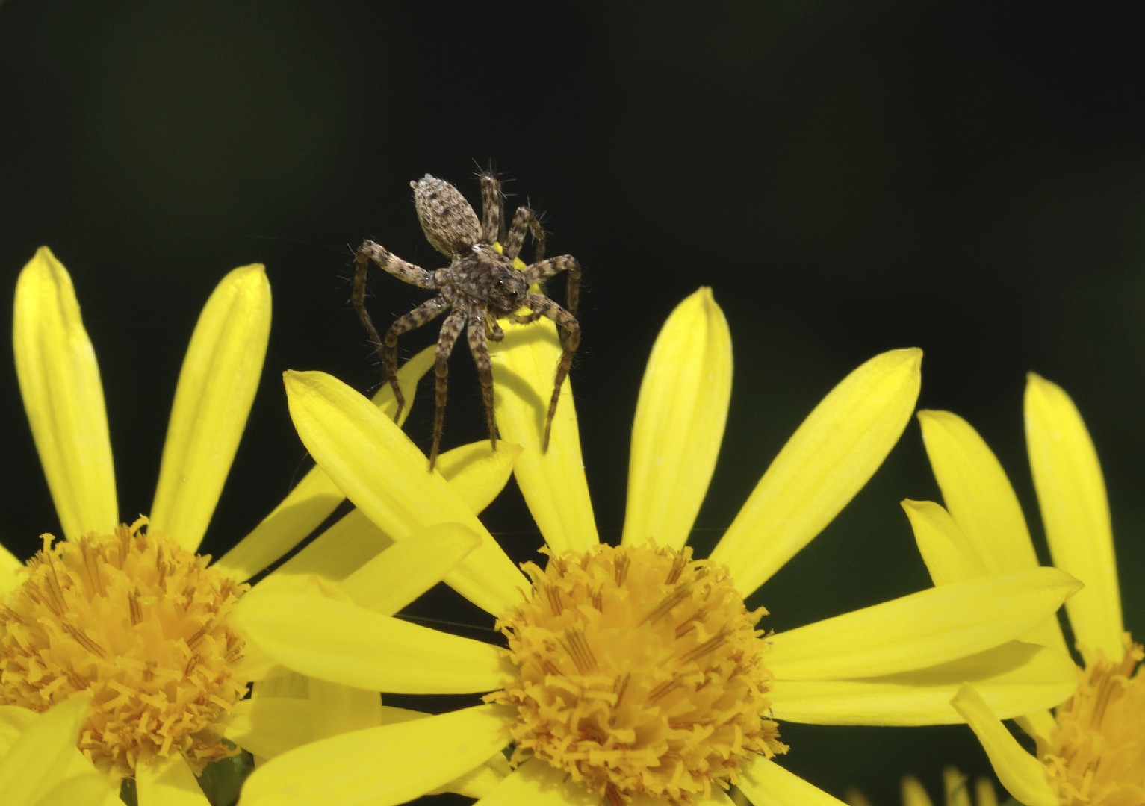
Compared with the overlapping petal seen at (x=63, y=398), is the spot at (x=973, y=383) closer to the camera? no
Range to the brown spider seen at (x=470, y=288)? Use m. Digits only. 0.062
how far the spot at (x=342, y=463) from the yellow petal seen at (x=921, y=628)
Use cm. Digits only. 1.8
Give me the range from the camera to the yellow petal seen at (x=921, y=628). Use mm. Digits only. 54
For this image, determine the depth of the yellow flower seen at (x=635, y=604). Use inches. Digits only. 2.1
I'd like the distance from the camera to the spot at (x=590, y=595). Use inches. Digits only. 2.1
